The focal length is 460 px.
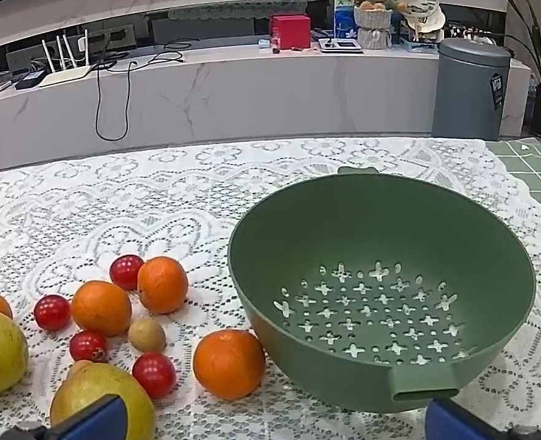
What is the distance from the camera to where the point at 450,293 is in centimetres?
34.2

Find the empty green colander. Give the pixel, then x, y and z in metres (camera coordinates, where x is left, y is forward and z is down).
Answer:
[381,295], at (-0.089, 0.361, 0.059)

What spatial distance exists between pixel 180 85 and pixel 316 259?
1363 millimetres

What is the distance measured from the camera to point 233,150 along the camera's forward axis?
24.23 inches

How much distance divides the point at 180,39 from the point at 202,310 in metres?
1.674

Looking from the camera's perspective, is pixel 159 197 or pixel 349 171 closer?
pixel 349 171

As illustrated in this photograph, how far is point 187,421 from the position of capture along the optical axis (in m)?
0.270

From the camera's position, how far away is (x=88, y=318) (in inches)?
12.36

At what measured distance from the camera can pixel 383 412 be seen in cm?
24.5

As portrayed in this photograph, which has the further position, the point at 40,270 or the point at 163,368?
the point at 40,270

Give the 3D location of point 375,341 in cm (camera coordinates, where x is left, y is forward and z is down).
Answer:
(-7.5, 31.9, 8.6)

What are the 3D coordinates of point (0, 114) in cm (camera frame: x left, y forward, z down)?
(105.7, 157.7, -45.5)

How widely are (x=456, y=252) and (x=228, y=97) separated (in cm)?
139.1

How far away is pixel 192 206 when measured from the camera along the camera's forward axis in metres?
0.497

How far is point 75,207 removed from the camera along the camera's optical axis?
0.519 metres

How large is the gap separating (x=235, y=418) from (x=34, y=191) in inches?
17.81

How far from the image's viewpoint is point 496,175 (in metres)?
0.535

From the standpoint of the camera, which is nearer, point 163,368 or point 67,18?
point 163,368
